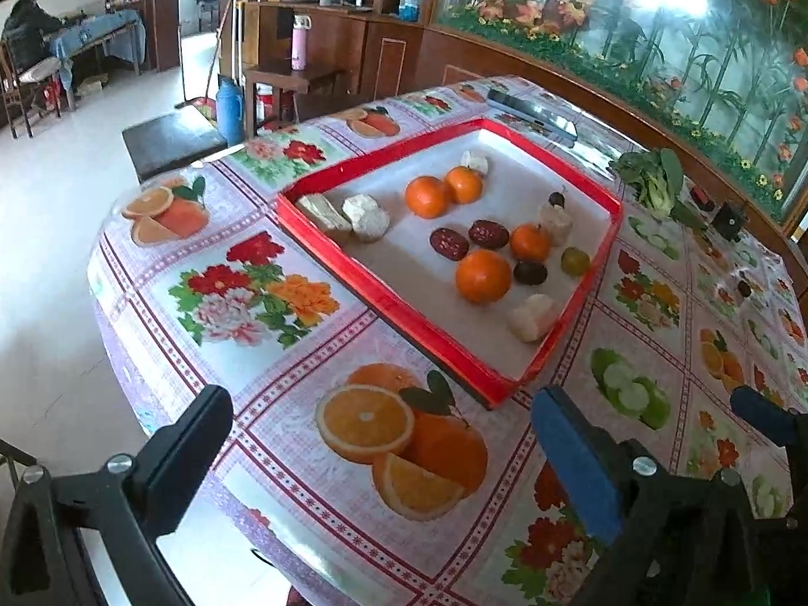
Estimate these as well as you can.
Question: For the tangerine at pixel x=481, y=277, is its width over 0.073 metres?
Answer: No.

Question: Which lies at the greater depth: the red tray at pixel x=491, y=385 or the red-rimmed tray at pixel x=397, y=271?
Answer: red-rimmed tray

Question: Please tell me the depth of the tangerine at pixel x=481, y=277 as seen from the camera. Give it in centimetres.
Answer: 21.7

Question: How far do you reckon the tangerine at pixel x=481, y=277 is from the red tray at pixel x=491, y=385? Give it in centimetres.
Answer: 7.1

